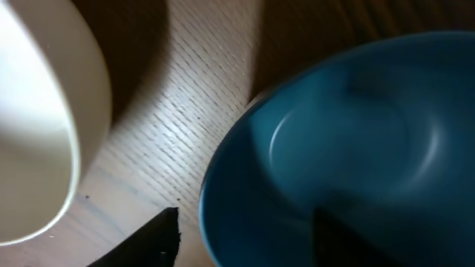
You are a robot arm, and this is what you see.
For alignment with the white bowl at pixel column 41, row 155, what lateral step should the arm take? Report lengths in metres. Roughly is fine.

Left 0.14 m.

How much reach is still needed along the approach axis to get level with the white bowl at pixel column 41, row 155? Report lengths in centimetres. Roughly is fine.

8 cm.

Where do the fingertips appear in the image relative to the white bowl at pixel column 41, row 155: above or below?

Below.

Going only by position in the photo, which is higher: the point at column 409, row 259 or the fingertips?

The fingertips.

